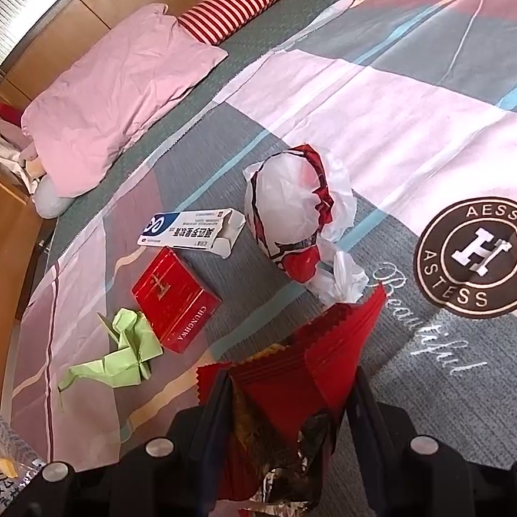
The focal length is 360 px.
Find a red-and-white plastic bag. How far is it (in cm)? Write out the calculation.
Location: (300, 203)
Endpoints: (291, 148), (312, 293)
Span in the image = √((312 - 291)² + (293 - 148)²) = 147 px
True span ≈ 9.1 cm
Depth = focal length × true span / span in the image = 360 × 9.1 / 147 = 22.3 cm
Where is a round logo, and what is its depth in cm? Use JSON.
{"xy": [483, 252], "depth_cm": 18.1}
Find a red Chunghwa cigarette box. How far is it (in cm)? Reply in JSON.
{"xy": [176, 304], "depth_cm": 27.0}
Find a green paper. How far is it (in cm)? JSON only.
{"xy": [123, 366], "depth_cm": 25.9}
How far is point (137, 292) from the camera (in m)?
0.31
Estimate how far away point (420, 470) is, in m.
0.07
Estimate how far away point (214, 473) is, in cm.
7.7
